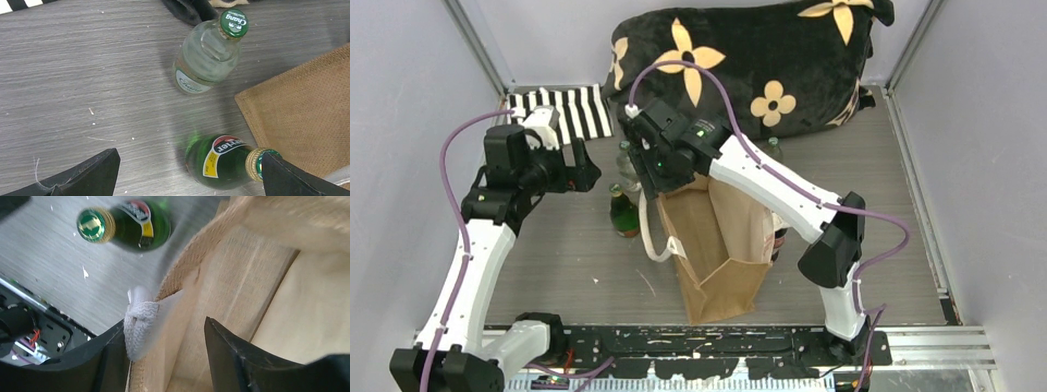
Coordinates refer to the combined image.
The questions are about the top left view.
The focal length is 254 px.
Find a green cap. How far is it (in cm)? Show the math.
Position in the image: (234, 23)
Endpoints: (234, 9), (234, 38)
Apparent span = 38 − 9 = 29 px
Actual span ≈ 2.6 cm
Depth = focal length × actual span / apparent span = 254 × 2.6 / 29 = 22.8 cm
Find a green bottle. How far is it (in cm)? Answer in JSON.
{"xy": [222, 161], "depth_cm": 24.5}
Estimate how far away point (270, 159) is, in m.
0.13
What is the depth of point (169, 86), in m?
0.37
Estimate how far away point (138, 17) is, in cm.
37.2
